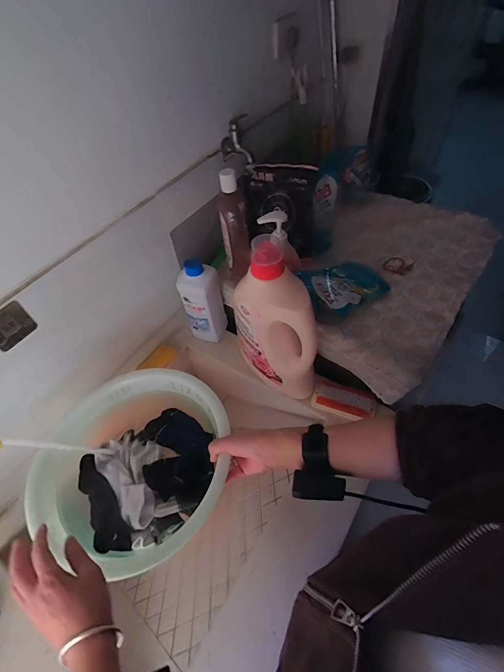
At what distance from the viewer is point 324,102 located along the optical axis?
1106 mm

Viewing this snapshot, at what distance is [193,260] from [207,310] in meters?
0.12

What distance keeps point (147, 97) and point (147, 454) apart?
0.99m

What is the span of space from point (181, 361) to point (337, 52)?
1.00m

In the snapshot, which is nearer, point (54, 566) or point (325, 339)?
point (54, 566)

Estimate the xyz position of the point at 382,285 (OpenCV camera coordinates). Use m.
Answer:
(0.314, -0.122, 0.828)

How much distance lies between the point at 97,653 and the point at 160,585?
351 mm

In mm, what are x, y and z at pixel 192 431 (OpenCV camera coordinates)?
(-117, 188, 679)

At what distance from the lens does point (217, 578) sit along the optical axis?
0.62 m

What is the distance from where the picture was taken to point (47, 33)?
35.62 inches

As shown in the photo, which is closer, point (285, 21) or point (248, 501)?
point (248, 501)

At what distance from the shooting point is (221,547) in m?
0.66

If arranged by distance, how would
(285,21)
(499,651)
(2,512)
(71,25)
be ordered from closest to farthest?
(499,651)
(2,512)
(285,21)
(71,25)

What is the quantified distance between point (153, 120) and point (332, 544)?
118.0 cm

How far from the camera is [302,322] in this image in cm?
61.5

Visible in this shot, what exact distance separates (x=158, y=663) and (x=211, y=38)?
134.7cm

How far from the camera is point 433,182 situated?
2115 mm

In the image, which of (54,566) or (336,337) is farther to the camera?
(336,337)

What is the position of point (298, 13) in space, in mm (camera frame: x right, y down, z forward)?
(128, -883, 943)

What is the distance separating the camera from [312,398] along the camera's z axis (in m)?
0.78

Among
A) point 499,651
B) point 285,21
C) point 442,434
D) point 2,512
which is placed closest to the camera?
point 499,651

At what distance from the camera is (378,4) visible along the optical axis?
89.6 centimetres

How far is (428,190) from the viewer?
86.76 inches
